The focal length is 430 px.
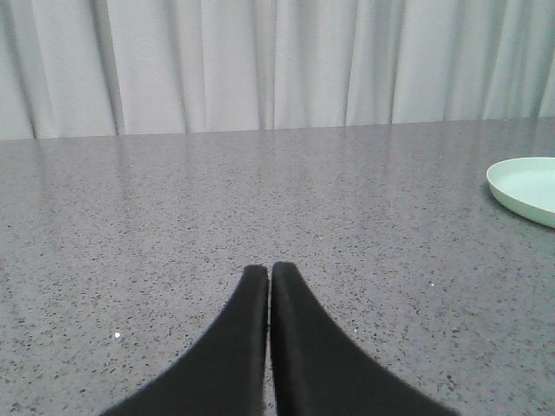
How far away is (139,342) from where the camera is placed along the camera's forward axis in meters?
0.266

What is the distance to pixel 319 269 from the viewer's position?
0.340m

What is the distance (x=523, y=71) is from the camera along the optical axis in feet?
2.579

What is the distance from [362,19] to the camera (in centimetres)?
69.6

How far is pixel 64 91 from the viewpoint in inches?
27.09

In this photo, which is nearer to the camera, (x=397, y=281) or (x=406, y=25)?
(x=397, y=281)

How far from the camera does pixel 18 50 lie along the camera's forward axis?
67.6 centimetres

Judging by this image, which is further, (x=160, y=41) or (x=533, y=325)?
(x=160, y=41)

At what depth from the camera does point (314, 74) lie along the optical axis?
0.737 m

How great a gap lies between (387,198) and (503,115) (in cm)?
48.1

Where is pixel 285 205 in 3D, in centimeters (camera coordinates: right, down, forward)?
(2.0, 1.8, 45.4)

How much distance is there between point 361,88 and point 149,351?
0.605 m

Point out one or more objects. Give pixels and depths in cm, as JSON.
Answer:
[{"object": "plate", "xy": [524, 186], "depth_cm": 49.1}]

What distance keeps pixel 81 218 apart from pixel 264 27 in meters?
0.446

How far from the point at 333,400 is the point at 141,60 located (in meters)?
0.703

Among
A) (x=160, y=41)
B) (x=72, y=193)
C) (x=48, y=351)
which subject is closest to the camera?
(x=48, y=351)

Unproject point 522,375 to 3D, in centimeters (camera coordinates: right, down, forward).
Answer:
(14.1, 10.4, 23.9)

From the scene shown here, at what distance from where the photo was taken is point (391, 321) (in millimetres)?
282
